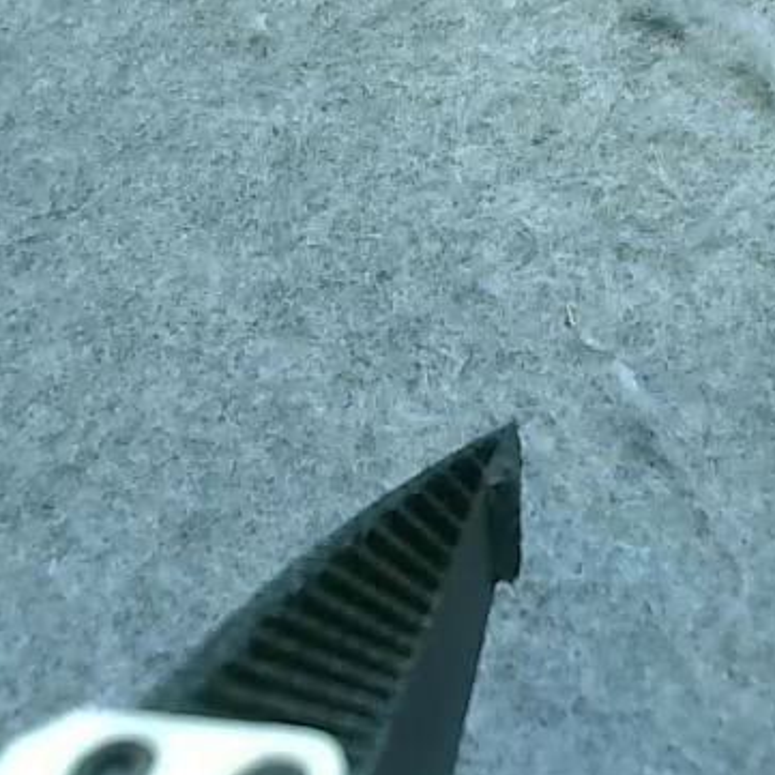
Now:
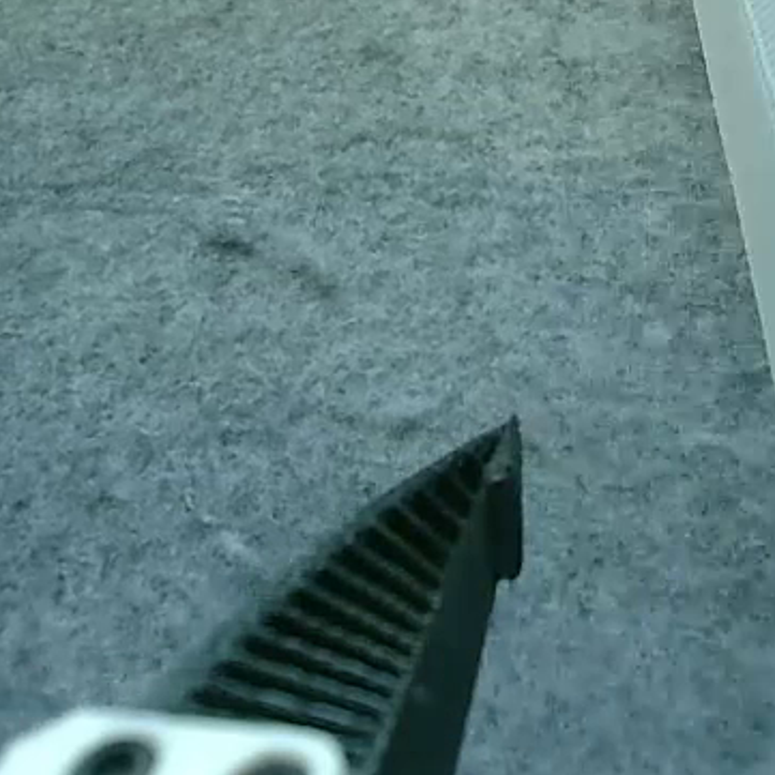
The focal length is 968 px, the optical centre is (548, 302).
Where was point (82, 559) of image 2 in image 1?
[442, 351]
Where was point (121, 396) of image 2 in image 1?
[507, 177]
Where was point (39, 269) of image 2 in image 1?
[434, 16]
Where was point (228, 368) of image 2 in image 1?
[636, 170]
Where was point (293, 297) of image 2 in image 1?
[726, 100]
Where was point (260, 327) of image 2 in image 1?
[681, 129]
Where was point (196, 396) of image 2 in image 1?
[593, 195]
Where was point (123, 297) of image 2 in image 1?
[523, 64]
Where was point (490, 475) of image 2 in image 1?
on the gripper
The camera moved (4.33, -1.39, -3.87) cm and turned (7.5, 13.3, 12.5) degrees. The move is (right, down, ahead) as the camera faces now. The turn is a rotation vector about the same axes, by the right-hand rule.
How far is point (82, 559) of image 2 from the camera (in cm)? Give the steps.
Match in image 1: (442, 351)
Lens distortion: small
With the camera's turn undone = (442, 351) rotated by (-7.5, -13.3, -12.5) degrees = (231, 535)
Shift in x = 231 − 82 = 149 px
Pixels from centre = 231 − 548 = -317 px
Depth = (focal length × move right − pixels from centre × move ahead) / shift = (968 × 4.33 − (-317) × (-3.87)) / 149 = (4191.44 − 1226.79) / 149 = 2964.65 / 149 = 19.9 cm
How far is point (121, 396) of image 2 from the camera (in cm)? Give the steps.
Match in image 1: (507, 177)
Lens distortion: small
With the camera's turn undone = (507, 177) rotated by (-7.5, -13.3, -12.5) degrees = (265, 339)
Shift in x = 265 − 121 = 144 px
Pixels from centre = 265 − 548 = -283 px
Depth = (focal length × move right − pixels from centre × move ahead) / shift = (968 × 4.33 − (-283) × (-3.87)) / 144 = (4191.44 − 1095.21) / 144 = 3096.23 / 144 = 21.5 cm
